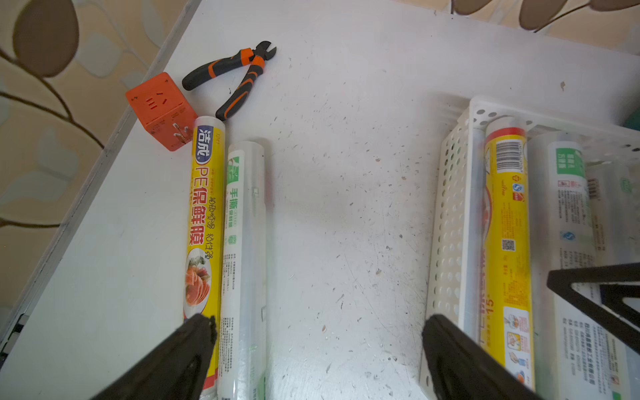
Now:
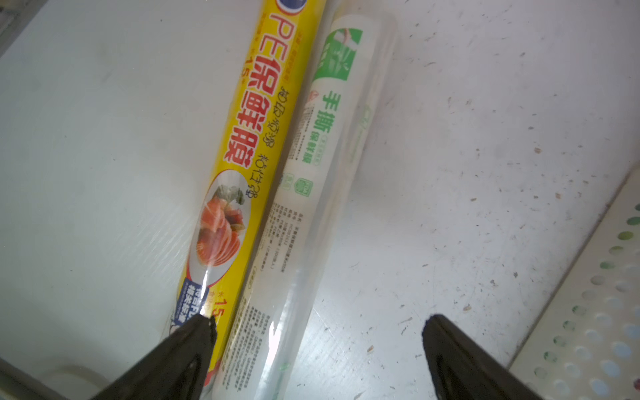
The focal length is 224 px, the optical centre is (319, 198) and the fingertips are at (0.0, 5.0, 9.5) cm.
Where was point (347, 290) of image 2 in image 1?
[294, 294]
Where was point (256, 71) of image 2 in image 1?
[195, 196]
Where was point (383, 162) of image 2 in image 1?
[288, 207]
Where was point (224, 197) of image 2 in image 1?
[193, 264]
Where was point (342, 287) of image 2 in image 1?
[290, 294]
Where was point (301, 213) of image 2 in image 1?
[234, 253]
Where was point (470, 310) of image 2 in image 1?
[381, 272]
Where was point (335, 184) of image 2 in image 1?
[253, 230]
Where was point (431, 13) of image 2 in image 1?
[286, 123]
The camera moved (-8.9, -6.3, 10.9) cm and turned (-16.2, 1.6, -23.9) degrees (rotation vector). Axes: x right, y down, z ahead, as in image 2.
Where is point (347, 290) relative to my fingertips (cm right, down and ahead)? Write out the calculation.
Match in image 1: (294, 294)
Lens distortion: small
Without the rotation = (294, 294) rotated by (16.2, -1.6, 23.9) degrees = (268, 209)
Shift in y = 209 - 290 = -81 px
Pixels from centre = 209 - 198 = 11 px
Depth = (focal length * move down - pixels from centre * move ahead) / shift = (224 * (-6.3) - 11 * 10.9) / (-81) = (-1411.2 - 119.9) / (-81) = -1531.1 / (-81) = 18.9 cm
Right of the camera ~ 2.4 cm
Down from the camera ~ 7.2 cm
From the fingertips = (right, down, depth) - fingertips = (2.4, 7.2, 18.9) - (0.0, 5.0, 9.5) = (2.4, 2.2, 9.4) cm
Is that point where the fingertips would close? no
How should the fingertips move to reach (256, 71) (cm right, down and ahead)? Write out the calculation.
Match in image 1: (195, 196)
Lens distortion: small
Without the rotation = (195, 196) rotated by (16.2, -1.6, 23.9) degrees = (203, 74)
Shift in x = 203 - 256 = -53 px
Pixels from centre = 203 - 319 = -116 px
Depth = (focal length * move right - pixels from centre * move ahead) / shift = (224 * (-8.9) - (-116) * 10.9) / (-53) = (-1993.6 - (-1264.4)) / (-53) = -729.2 / (-53) = 13.8 cm
Right of the camera ~ -3.9 cm
Down from the camera ~ -7.4 cm
From the fingertips = (right, down, depth) - fingertips = (-3.9, -7.4, 13.8) - (0.0, 5.0, 9.5) = (-3.9, -12.4, 4.3) cm
Is that point where the fingertips would close? no
